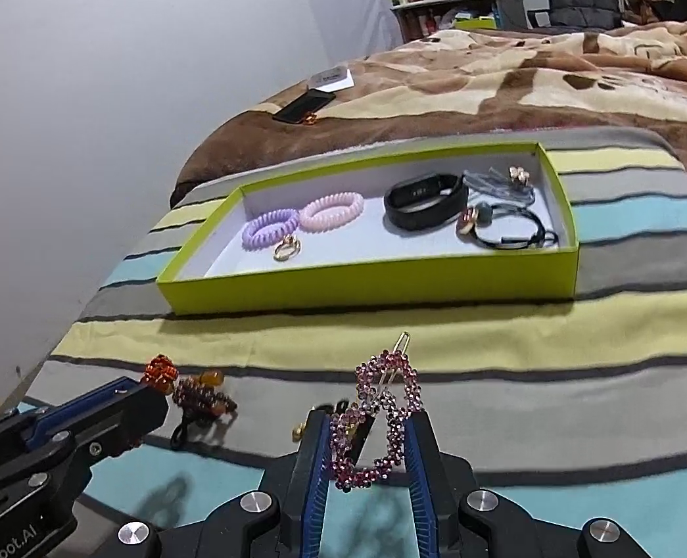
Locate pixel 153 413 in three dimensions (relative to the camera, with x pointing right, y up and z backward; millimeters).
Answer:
(-78, -52, -144)

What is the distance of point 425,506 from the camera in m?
0.071

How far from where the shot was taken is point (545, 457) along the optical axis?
0.135 m

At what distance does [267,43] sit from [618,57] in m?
1.501

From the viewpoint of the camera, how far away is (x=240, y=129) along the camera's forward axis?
2.868 ft

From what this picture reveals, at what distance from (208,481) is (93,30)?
166.6 cm

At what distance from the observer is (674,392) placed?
0.130m

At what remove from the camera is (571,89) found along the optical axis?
2.122 feet

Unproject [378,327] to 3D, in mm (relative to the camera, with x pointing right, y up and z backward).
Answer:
(19, -26, -219)

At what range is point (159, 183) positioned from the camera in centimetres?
149.8

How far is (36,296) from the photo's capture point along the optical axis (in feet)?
3.960

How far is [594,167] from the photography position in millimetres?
293

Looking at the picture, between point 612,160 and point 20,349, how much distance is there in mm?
1767

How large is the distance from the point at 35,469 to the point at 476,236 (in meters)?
0.260

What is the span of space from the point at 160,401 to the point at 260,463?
58 millimetres

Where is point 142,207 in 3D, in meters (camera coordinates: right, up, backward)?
(-0.805, 0.303, -1.468)

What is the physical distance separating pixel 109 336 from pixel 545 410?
33.3cm

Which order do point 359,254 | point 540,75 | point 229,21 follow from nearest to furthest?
point 359,254 → point 540,75 → point 229,21

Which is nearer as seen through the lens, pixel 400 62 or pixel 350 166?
pixel 350 166

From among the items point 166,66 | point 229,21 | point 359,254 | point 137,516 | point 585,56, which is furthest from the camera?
point 229,21

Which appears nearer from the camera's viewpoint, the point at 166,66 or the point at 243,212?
the point at 243,212

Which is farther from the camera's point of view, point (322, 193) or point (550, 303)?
point (322, 193)

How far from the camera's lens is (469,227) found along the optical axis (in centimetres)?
25.6
